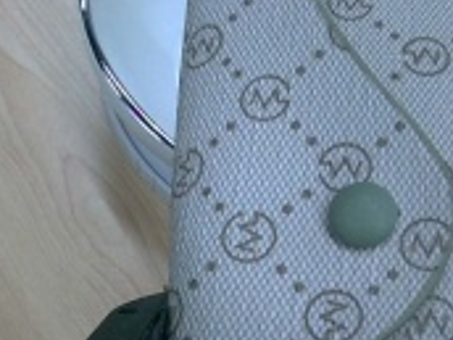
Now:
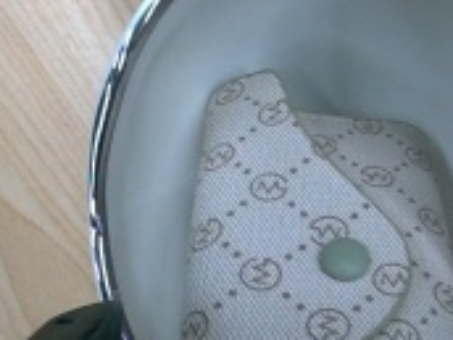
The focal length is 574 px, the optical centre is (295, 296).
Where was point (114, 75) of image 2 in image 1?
out of view
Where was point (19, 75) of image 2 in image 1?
out of view
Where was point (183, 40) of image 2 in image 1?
out of view
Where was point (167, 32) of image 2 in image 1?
out of view
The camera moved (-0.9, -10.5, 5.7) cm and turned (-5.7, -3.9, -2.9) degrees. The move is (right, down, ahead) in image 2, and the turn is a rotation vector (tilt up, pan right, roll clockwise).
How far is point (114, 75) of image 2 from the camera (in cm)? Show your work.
Same point in image 1: out of view, so can't triangulate
Estimated depth ≈ 10.9 cm
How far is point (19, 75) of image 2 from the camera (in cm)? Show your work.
Same point in image 1: out of view, so can't triangulate
Estimated depth ≈ 18.7 cm
